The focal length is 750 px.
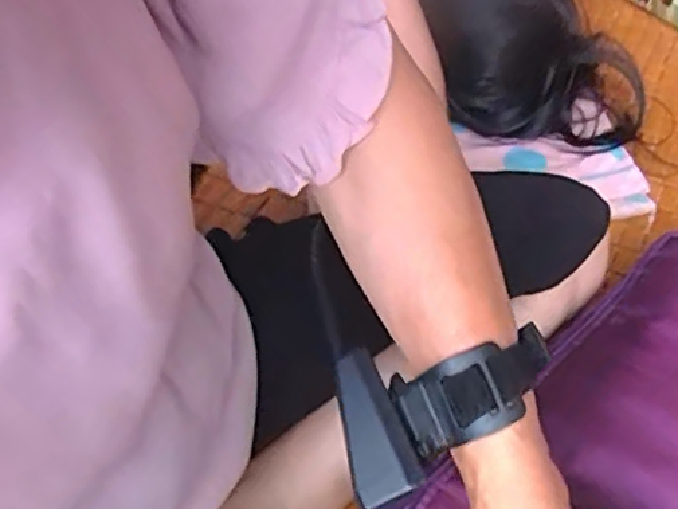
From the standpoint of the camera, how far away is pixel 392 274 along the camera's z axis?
1.059ft

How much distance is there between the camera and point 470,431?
0.30 metres

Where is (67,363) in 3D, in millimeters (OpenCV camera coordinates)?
(-84, 36, 256)

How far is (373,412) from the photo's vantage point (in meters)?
0.33

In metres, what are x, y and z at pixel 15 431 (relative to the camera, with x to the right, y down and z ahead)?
(-0.094, 0.054, 0.240)

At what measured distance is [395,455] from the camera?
31.8cm

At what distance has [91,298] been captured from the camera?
10.23 inches

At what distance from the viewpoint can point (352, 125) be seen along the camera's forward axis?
314 millimetres

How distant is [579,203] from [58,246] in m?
0.42

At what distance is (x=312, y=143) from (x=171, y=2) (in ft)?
0.24

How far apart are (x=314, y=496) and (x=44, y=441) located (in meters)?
0.26

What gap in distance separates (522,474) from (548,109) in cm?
49.9

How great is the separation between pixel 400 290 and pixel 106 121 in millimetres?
132

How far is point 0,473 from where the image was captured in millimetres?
236

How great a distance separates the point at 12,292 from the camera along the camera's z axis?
238 mm

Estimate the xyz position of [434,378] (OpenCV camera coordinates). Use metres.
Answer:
(0.042, 0.054, 0.321)

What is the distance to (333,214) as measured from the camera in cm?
34.5
